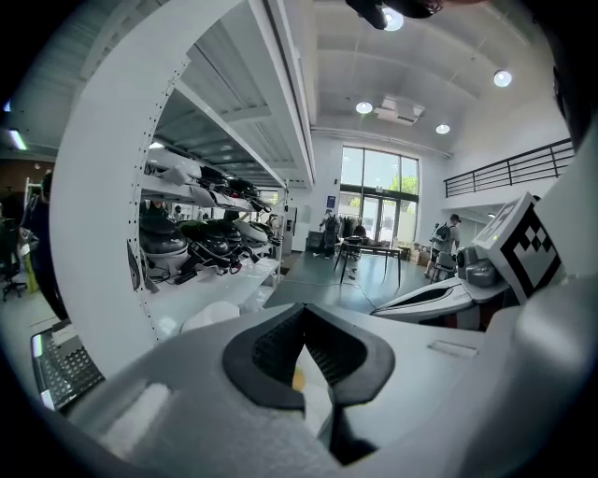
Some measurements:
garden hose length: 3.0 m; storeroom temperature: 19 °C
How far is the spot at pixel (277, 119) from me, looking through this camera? 4.9 feet.
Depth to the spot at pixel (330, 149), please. 15.6 feet.
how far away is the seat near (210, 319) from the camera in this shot 2.0 feet.
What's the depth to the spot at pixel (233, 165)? 4.3 feet.
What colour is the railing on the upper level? Black
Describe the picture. A fisheye view from a gripper with black jaws shows a bright, high-ceilinged workshop with loaded shelves on the left, tables, a few people and tall glass doors at the back.
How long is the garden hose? The garden hose is 3.0 m long.
